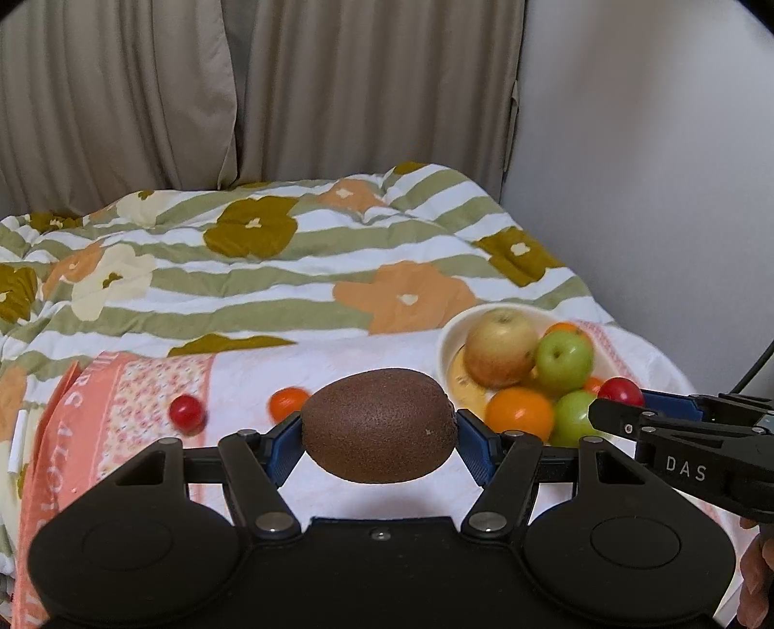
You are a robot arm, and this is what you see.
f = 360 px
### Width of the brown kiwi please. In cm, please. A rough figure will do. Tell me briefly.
roughly 6 centimetres

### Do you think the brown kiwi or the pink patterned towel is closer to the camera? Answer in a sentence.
The brown kiwi is the nearer one.

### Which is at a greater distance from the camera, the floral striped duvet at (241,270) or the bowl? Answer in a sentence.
The floral striped duvet is further.

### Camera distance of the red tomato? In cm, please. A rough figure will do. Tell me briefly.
26 centimetres, roughly.

